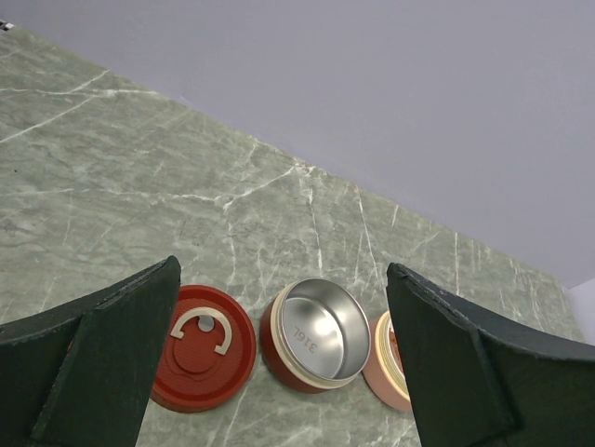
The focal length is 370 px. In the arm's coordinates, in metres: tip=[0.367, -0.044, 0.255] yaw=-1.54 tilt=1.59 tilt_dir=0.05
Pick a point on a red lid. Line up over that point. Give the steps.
Red lid: at (209, 351)
Where the gripper would land: (151, 406)
Error right in the picture ≈ 0.037 m
Error up in the picture ≈ 0.050 m
Picture right, in the arm's axes = (cos(yaw), sin(yaw)) = (cos(-1.54), sin(-1.54)) = (0.031, -1.000)
Picture up, in the arm's axes = (-sin(yaw), cos(yaw)) = (1.000, 0.031)
Move = error right × picture right + error up × picture up = 0.037 × (0.031, -1.000) + 0.050 × (1.000, 0.031) = (0.051, -0.035) m
Goal = tip + move = (0.367, -0.044) + (0.051, -0.035) = (0.418, -0.079) m
Length of the move = √(0.051² + (-0.035)²) = 0.062 m
Lined up already (within 0.02 m)? 0.062 ≥ 0.02, so no
